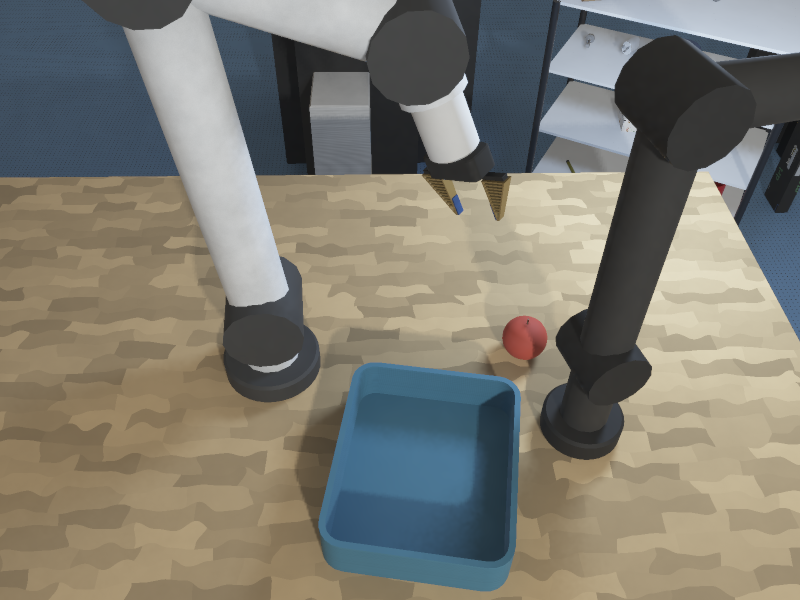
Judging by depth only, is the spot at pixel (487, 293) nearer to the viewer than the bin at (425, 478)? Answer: nope
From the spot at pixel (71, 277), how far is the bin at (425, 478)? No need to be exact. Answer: Close to 68 cm.
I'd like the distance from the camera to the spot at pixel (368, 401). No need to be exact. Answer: The depth is 103 cm.
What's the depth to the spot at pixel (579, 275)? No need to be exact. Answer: I'd say 122 cm.
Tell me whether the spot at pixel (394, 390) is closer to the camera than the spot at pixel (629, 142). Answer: yep
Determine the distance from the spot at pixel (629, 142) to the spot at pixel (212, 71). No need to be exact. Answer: Around 143 cm, point to point.
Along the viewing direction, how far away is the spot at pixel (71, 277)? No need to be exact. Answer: Around 120 cm.
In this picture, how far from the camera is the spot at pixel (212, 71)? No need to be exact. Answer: 71 cm.
